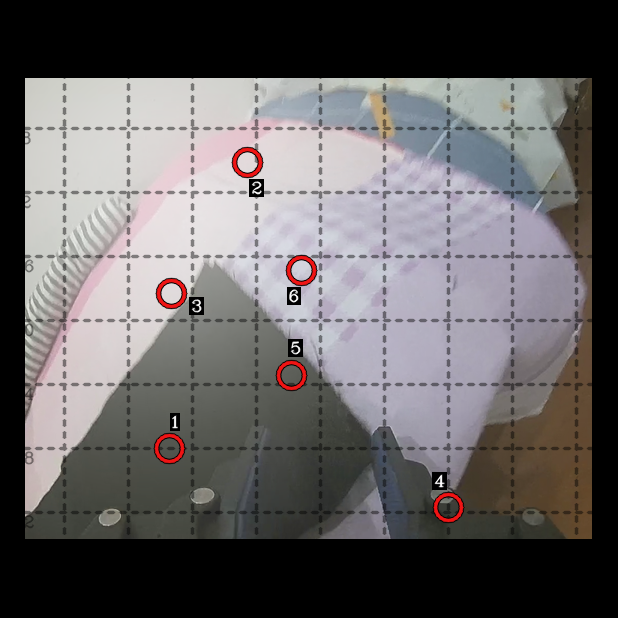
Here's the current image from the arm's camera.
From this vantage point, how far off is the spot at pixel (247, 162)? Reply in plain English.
The image puts the spot at pixel (247, 162) at a depth of 394 millimetres.
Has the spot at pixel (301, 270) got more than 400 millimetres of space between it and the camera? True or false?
False
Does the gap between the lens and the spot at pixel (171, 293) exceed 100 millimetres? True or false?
True
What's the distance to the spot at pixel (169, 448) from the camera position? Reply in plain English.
The range from the camera to the spot at pixel (169, 448) is 179 millimetres.
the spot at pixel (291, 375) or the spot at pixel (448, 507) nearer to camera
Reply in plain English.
In this photo, of the spot at pixel (291, 375) and the spot at pixel (448, 507), the one closer to the camera is the spot at pixel (448, 507).
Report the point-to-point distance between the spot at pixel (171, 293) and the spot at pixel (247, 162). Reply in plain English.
The Euclidean distance from the spot at pixel (171, 293) to the spot at pixel (247, 162) measures 223 millimetres.
